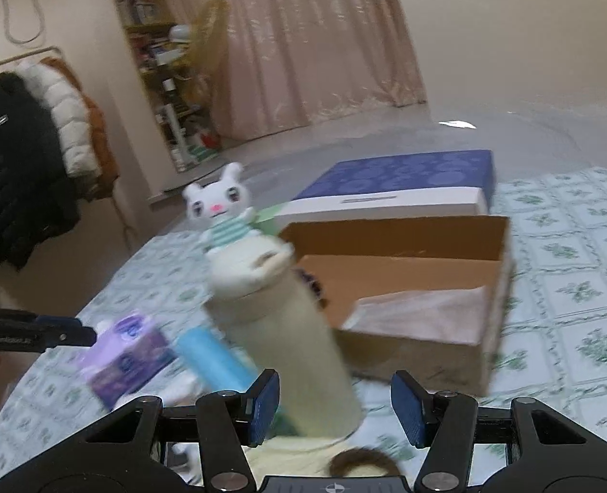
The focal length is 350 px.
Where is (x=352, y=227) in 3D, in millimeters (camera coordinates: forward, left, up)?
(519, -71, 28)

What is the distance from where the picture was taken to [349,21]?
1.790 meters

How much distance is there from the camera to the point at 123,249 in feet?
5.696

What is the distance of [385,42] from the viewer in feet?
5.692

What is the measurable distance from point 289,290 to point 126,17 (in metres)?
2.415

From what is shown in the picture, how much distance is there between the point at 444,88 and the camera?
117.5cm

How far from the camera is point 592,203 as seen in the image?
0.438 m

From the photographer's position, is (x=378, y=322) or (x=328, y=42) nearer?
(x=378, y=322)

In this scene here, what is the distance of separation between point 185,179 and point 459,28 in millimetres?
1462

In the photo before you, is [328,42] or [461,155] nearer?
[461,155]

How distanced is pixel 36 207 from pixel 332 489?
127.7 centimetres

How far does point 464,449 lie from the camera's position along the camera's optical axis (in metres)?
0.059

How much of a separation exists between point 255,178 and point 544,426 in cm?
120.8

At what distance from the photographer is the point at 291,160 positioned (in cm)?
129.2

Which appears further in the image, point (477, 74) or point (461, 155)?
point (477, 74)

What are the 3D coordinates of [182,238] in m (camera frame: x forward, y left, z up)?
(0.917, 0.320, 0.027)

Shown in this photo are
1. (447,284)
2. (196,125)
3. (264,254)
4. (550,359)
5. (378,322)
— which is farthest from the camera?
(196,125)

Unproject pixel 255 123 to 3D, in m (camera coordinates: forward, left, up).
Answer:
(2.298, 0.329, 0.823)

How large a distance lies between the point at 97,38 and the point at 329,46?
1324 mm

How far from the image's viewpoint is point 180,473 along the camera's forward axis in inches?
9.91

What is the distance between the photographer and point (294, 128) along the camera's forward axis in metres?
2.218

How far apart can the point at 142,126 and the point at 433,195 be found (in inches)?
71.50

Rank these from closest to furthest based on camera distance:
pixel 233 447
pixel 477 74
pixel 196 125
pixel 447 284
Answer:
pixel 233 447, pixel 447 284, pixel 477 74, pixel 196 125
